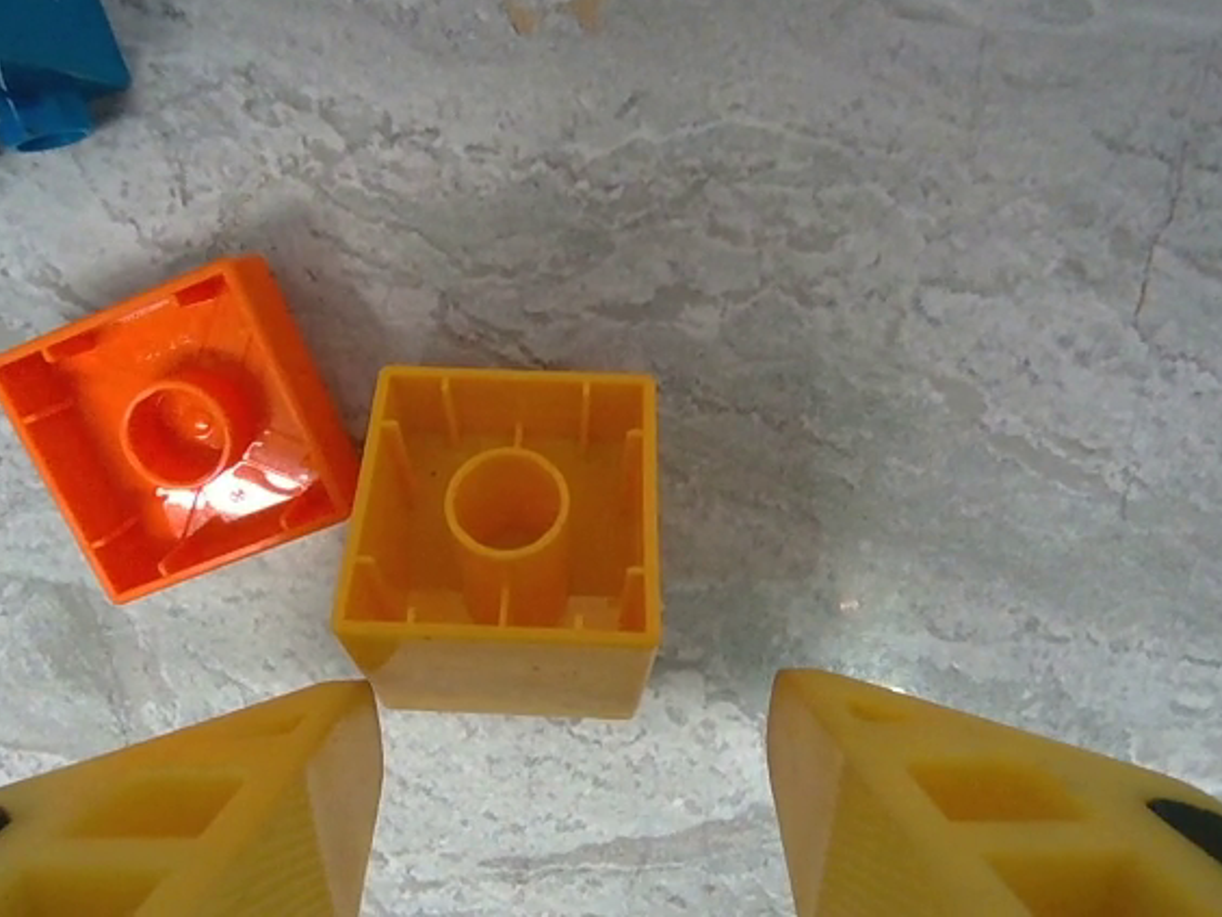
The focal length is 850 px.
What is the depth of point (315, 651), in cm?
11.5
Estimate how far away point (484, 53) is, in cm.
9.7
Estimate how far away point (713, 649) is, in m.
0.114
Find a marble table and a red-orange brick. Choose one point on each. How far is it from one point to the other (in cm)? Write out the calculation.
Marble table: at (891, 204), depth ≈ 10.0 cm
Red-orange brick: at (176, 419), depth ≈ 10.1 cm
Offset across the image ≈ 8.9 cm
Depth offset = 10.1 − 10.0 = 0.1 cm
Distance = √(offset across the image² + depth offset²) = √(8.9² + 0.1²) = 8.9 cm
